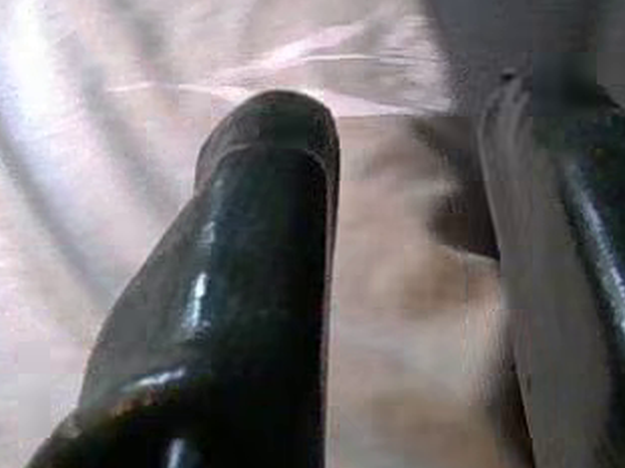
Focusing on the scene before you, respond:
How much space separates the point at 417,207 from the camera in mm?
296

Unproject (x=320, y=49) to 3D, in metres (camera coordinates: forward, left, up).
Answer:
(0.364, -0.004, 0.083)

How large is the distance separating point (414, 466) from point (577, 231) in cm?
18.0

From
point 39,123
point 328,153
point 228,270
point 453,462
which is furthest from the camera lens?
point 39,123

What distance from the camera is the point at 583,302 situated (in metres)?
0.064

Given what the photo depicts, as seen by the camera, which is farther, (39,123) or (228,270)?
(39,123)

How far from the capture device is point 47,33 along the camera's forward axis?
1.285ft

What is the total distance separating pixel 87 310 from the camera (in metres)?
0.297

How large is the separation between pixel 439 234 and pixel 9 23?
0.782 ft

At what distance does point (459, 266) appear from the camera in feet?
0.916

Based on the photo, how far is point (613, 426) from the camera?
0.059 m

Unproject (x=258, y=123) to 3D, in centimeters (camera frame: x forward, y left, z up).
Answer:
(8.3, 0.5, 1.1)

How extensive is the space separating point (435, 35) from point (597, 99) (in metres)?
0.271

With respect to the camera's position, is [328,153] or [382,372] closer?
[328,153]

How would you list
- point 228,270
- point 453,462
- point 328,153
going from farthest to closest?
1. point 453,462
2. point 328,153
3. point 228,270

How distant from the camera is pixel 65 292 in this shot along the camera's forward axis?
30.4 centimetres

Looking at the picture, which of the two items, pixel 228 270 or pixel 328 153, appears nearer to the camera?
pixel 228 270

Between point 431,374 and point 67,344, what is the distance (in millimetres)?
127

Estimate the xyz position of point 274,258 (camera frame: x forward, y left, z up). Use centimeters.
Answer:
(6.4, 0.3, -0.2)

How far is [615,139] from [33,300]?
0.261 m

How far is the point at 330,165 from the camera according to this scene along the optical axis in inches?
3.35

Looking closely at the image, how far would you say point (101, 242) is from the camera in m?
0.314

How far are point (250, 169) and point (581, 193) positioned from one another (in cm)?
2.9
